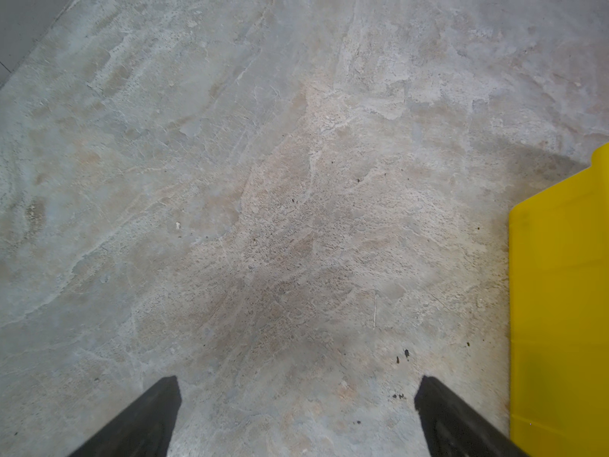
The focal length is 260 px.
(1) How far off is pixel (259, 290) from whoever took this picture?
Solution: about 17.4cm
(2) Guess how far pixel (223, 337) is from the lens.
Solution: about 16.3cm
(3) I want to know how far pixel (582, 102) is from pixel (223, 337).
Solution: about 41.0cm
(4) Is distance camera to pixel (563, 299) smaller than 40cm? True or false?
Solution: true
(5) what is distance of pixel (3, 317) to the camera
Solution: about 15.1cm
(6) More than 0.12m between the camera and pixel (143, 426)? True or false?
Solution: false
